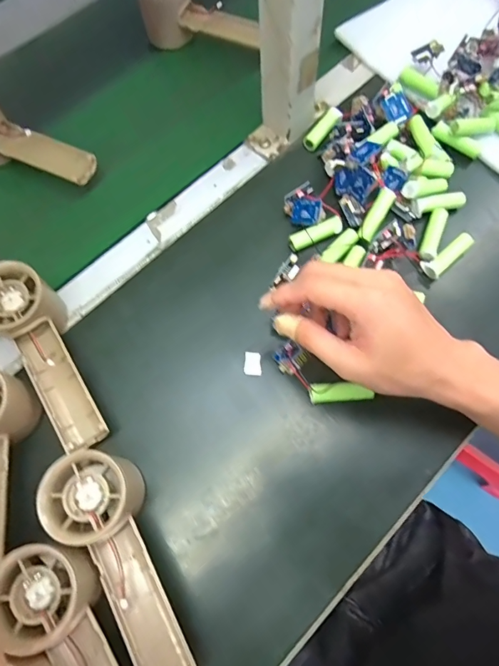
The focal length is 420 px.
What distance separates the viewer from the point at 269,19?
0.339 m

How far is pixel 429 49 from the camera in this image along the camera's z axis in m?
0.433

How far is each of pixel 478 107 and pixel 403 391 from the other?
32.9 cm

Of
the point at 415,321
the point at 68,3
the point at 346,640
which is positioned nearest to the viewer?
the point at 415,321

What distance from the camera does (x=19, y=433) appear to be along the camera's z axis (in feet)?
1.044

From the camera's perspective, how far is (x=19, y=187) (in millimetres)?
448

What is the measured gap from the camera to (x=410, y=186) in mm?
381

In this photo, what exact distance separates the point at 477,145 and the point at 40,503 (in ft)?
1.598

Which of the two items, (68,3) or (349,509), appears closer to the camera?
(349,509)

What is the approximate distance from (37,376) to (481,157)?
46.2 centimetres

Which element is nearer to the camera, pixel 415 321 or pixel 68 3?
pixel 415 321

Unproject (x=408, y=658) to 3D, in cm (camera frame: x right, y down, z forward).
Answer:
(14.3, 29.3, 37.4)

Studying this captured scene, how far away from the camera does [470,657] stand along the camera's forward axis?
36.1 centimetres

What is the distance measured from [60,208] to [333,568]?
43.5 cm

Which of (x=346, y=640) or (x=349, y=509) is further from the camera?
(x=346, y=640)

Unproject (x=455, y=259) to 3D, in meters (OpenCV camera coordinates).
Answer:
(0.186, -0.066, 0.376)

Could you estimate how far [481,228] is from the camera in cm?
39.2

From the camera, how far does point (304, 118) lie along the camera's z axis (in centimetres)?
42.2

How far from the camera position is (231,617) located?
1.021ft

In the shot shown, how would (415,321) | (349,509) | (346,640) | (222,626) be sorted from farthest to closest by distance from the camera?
1. (346,640)
2. (349,509)
3. (222,626)
4. (415,321)

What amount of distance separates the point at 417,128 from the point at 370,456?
0.320m

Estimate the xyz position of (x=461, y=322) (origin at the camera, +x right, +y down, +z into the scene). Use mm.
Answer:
(218, -11, 426)

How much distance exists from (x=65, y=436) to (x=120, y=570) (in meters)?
0.103
